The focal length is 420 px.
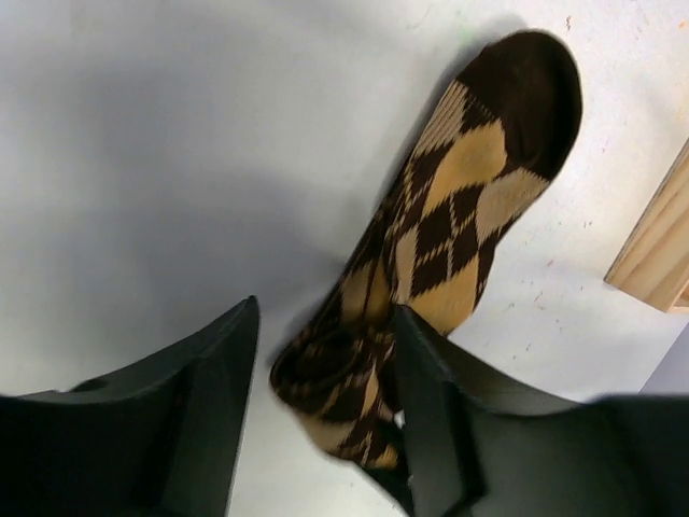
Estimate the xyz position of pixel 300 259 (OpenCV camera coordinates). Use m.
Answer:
(-0.016, -0.001, 0.163)

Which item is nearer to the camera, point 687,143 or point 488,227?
point 488,227

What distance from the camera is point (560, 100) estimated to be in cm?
17.2

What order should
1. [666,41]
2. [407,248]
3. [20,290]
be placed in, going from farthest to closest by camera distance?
[666,41] > [407,248] > [20,290]

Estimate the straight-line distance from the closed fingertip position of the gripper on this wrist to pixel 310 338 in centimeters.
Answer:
3.4

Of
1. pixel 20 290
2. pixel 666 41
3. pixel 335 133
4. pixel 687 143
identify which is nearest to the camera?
pixel 20 290

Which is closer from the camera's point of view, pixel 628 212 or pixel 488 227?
pixel 488 227

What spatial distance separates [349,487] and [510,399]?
24.0cm

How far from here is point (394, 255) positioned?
0.17 meters

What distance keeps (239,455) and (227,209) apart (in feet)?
0.41

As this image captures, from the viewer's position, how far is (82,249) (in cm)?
11.8

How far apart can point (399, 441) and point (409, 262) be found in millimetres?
79

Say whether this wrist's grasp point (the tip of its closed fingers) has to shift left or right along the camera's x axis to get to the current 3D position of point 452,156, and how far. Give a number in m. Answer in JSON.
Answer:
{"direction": "right", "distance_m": 0.048}

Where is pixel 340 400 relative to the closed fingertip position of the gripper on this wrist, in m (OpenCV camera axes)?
(0.005, 0.035, 0.010)

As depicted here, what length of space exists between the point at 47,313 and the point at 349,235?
105 millimetres

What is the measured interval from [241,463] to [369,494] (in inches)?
5.18

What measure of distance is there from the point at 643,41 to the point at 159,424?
282 mm

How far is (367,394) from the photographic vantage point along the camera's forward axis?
0.548 feet

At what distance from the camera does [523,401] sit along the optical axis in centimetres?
6.7

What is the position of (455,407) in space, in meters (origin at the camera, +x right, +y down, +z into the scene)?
(0.018, 0.023, 0.067)

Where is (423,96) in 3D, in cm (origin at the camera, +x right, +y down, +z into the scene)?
(3.1, -6.2, 15.9)

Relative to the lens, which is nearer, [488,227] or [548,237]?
[488,227]

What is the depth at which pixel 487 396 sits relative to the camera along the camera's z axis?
7.0 cm

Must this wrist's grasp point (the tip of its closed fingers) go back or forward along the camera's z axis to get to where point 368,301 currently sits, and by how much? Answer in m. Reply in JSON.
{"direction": "forward", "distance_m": 0.028}

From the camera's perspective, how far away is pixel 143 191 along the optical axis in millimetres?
120

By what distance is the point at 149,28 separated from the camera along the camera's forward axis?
0.339 ft

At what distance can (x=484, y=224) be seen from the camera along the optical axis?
184 millimetres
